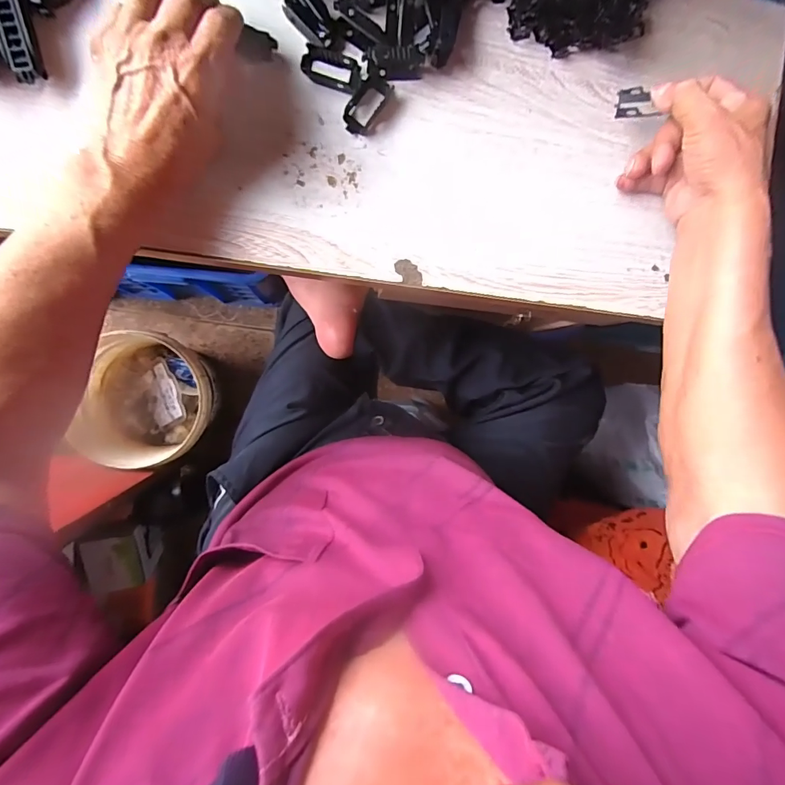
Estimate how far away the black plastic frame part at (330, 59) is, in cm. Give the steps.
Edge pixels: (301, 59), (361, 80)
Real size ≈ 5.1 cm
Apparent size = √((361 - 301)² + (80 - 59)²) = 64 px
Focal length ≈ 430 px
Depth = focal length · real size / apparent size = 430 · 5.1 / 64 = 34.3 cm
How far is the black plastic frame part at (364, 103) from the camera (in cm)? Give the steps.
Edge pixels: (383, 78), (348, 131)
Real size ≈ 5.2 cm
Apparent size = √((383 - 348)² + (131 - 78)²) = 64 px
Depth = focal length · real size / apparent size = 430 · 5.2 / 64 = 34.9 cm
